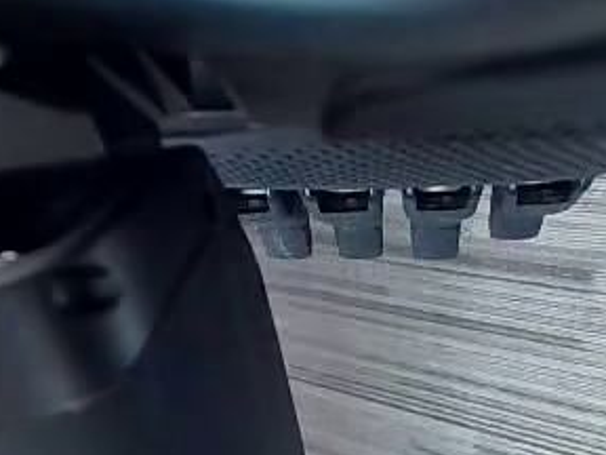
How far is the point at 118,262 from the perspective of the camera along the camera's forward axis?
0.163 ft

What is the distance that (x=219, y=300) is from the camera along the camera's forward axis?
0.061m

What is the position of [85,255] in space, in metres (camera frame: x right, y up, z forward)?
(-0.015, -0.002, 0.048)

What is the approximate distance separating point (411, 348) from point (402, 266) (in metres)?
0.097

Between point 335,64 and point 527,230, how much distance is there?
0.293ft

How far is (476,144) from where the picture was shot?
7.0 centimetres

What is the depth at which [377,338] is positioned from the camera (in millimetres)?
745

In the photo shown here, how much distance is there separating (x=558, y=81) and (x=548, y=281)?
1.966 ft

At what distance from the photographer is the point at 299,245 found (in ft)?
0.420

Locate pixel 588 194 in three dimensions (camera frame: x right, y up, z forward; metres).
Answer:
(0.263, 0.031, 0.578)

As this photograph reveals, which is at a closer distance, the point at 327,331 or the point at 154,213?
the point at 154,213

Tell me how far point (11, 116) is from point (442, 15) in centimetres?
3.3

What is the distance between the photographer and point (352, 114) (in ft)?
0.207

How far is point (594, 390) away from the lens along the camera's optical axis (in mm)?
591

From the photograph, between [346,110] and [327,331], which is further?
[327,331]

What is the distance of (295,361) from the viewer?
0.831 meters

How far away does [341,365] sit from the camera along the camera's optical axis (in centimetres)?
78.6

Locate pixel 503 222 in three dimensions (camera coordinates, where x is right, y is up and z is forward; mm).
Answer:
(41, 1, 129)

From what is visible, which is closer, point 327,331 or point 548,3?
point 548,3

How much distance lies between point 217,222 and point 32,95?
0.019 meters
